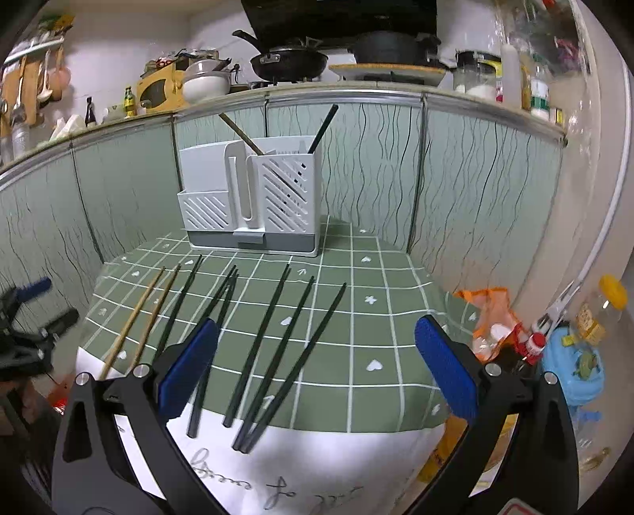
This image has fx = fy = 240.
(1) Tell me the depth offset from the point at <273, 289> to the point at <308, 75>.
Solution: About 475 mm further away.
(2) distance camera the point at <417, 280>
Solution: Looks like 331 mm.
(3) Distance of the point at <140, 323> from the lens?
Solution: It's roughly 256 mm from the lens.
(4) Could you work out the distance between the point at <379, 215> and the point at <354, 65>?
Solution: I'd say 516 mm.
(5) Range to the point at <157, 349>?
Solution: Around 224 mm.
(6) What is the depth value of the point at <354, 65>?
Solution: It's roughly 620 mm from the lens.
